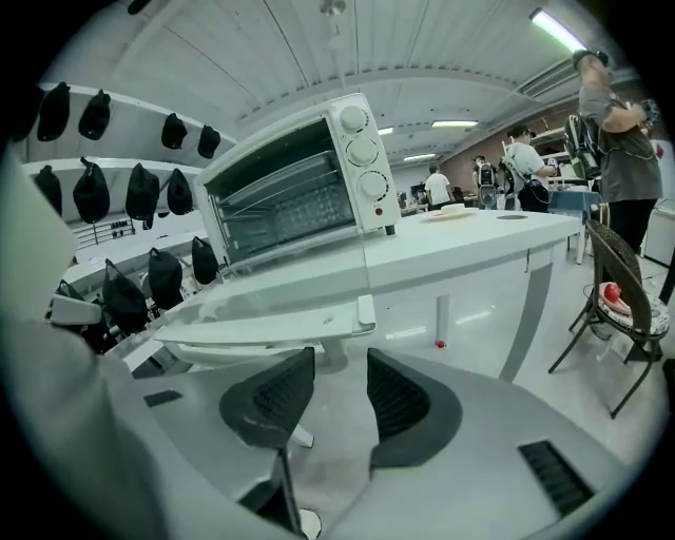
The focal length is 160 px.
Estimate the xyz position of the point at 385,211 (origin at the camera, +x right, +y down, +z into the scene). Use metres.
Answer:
(0.077, -0.103, 0.257)

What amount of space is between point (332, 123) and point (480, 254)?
29.7cm

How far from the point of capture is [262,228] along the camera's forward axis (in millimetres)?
490

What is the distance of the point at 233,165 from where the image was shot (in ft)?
0.88

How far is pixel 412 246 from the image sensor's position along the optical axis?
0.17m

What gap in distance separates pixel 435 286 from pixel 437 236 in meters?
0.08

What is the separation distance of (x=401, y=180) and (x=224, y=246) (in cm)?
546.0

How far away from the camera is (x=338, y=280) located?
15.4cm

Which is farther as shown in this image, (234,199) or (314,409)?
(314,409)

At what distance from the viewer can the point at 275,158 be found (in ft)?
0.97

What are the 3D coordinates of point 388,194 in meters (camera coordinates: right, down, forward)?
(0.082, -0.130, 0.247)

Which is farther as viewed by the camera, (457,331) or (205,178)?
(457,331)

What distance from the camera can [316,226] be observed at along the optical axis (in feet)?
1.70

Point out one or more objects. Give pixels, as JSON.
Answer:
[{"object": "handle", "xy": [265, 329]}]

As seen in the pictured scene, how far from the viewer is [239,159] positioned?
25.9 centimetres

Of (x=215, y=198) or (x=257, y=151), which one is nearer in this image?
(x=257, y=151)

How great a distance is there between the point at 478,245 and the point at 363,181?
0.19 m

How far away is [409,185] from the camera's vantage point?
4.47 m
